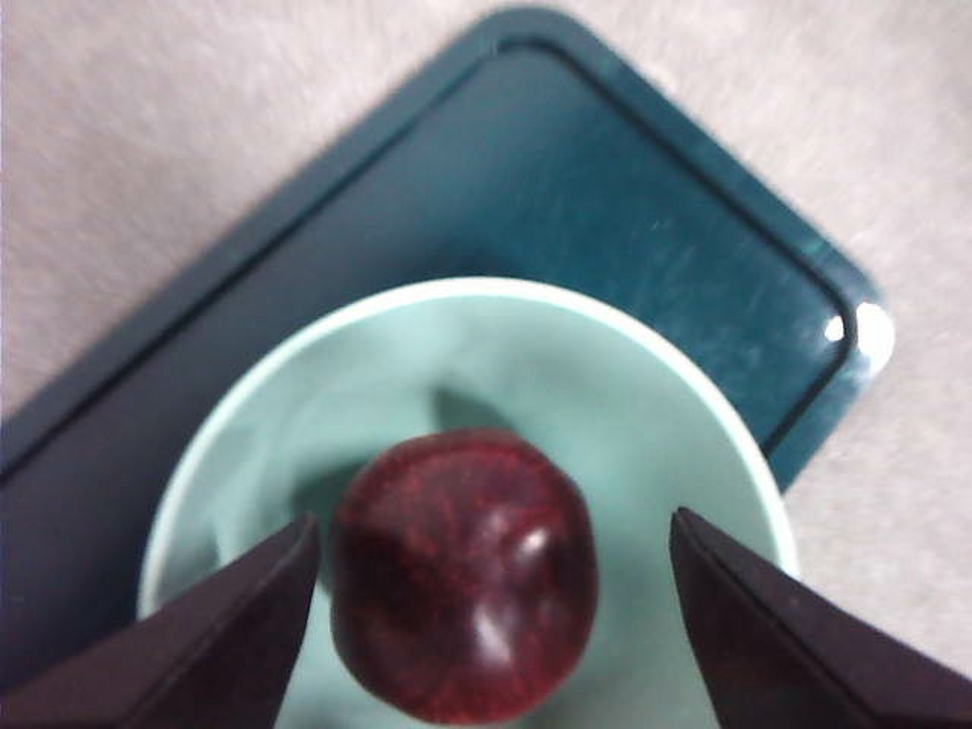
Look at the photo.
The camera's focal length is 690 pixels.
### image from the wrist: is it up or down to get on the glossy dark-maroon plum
down

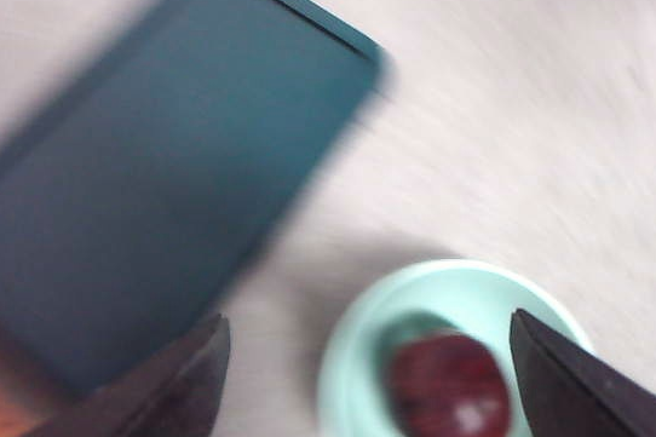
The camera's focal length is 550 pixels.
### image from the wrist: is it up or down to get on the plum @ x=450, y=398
down

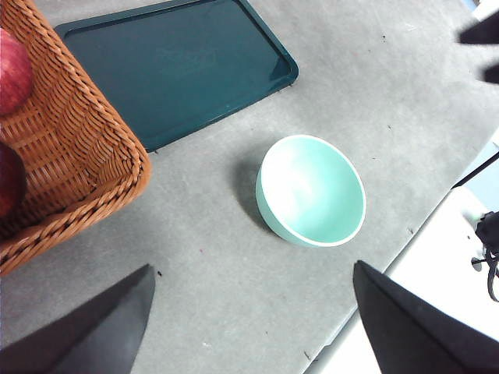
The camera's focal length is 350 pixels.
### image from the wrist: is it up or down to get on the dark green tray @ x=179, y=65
up

